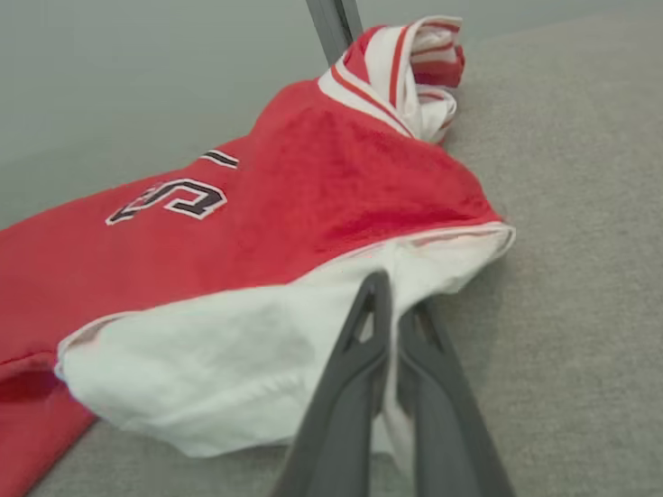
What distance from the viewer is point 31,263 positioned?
0.24m

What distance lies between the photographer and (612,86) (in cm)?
23.4

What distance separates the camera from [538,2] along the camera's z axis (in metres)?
0.55

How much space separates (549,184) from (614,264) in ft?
0.17

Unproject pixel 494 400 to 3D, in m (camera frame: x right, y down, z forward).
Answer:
(0.054, 0.051, 0.140)

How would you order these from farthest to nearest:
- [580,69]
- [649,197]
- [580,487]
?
[580,69] > [649,197] > [580,487]

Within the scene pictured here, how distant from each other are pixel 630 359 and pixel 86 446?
206mm

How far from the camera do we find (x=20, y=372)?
0.20 metres

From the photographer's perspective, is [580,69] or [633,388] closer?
[633,388]

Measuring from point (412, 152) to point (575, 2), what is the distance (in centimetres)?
54.2

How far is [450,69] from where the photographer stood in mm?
241

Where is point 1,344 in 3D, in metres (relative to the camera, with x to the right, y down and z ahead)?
(-0.140, 0.041, 0.205)

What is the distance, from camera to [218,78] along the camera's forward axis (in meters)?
0.70

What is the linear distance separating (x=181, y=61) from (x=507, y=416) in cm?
70.2

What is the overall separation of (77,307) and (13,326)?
0.03 metres

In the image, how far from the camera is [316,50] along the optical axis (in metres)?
0.65

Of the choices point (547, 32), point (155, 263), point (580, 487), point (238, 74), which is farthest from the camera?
point (238, 74)

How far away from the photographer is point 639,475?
0.371 feet

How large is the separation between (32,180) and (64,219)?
0.20 metres

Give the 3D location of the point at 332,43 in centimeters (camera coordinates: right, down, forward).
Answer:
(0.3, -29.2, 64.4)

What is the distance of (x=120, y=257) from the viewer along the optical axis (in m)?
0.22

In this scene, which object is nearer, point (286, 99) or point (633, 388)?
point (633, 388)

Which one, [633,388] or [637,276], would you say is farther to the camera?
[637,276]
